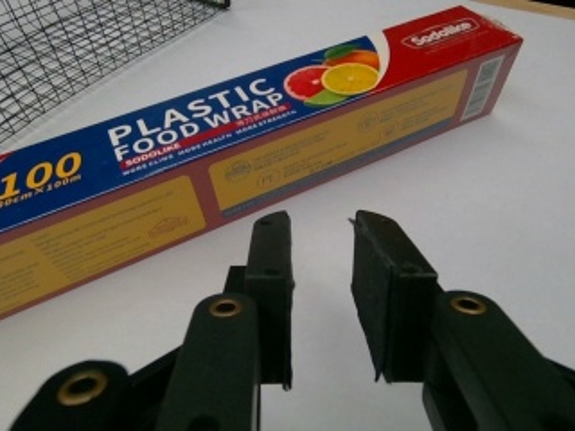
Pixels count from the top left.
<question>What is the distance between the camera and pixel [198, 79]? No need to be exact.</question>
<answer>12 in</answer>
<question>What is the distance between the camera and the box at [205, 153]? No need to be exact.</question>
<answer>7 in</answer>
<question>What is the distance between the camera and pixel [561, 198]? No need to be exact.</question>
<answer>9 in</answer>
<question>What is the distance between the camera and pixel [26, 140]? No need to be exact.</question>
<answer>11 in</answer>
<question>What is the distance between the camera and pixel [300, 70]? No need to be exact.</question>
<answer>9 in</answer>
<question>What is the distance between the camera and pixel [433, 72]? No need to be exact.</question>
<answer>9 in</answer>
